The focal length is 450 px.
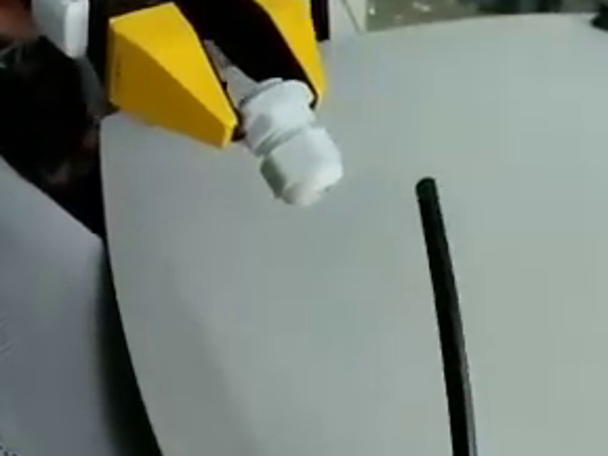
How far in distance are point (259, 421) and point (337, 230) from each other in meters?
0.151

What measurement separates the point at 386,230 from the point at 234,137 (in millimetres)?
217

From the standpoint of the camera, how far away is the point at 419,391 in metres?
0.218

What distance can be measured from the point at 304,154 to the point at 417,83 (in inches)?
17.31

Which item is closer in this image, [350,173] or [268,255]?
[268,255]

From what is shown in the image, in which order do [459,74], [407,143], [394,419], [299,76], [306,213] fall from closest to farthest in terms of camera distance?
[299,76], [394,419], [306,213], [407,143], [459,74]

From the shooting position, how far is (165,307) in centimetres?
29.5

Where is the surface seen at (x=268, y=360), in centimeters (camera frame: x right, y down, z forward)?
(-2.3, 7.5, 25.0)

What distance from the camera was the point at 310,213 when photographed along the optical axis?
0.341 m

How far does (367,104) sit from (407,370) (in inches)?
12.56

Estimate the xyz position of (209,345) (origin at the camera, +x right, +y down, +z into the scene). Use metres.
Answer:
(-0.061, 0.069, 0.265)

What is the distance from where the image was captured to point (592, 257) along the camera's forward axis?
0.266 m

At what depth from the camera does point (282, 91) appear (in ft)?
0.367

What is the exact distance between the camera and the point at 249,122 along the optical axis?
0.366 ft

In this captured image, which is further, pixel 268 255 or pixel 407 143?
pixel 407 143

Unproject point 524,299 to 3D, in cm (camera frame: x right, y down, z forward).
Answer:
(13.6, 4.4, 25.0)

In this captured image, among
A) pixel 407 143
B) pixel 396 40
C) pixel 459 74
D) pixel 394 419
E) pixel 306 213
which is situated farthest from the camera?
pixel 396 40

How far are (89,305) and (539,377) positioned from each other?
311mm

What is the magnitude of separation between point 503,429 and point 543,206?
193 millimetres

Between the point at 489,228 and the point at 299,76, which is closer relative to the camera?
the point at 299,76

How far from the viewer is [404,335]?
0.810 ft

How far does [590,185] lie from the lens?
0.327m

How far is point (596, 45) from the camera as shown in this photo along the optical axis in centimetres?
62.2
